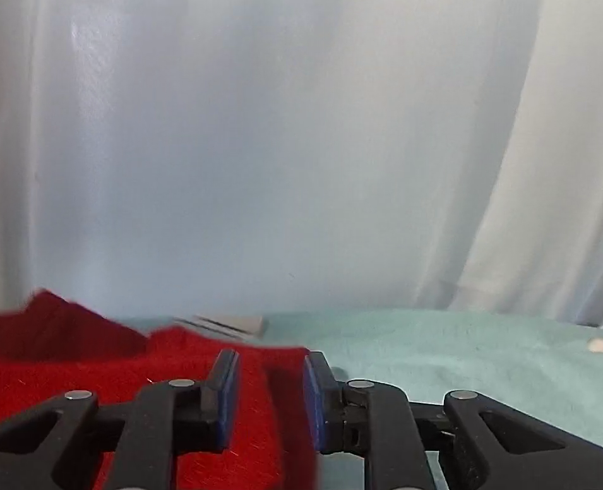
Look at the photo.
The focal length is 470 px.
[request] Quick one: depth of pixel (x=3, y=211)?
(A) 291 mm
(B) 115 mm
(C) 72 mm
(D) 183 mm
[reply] (A) 291 mm
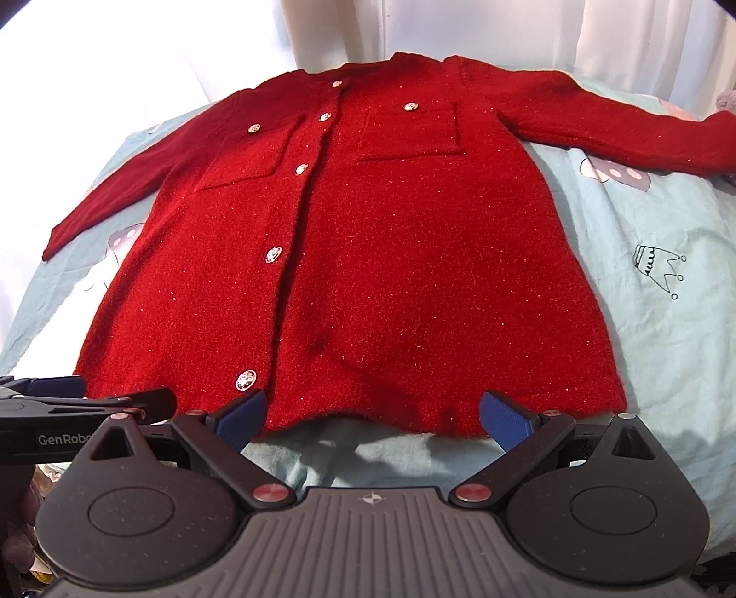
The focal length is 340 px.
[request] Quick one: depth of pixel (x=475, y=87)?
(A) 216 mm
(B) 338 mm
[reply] (B) 338 mm
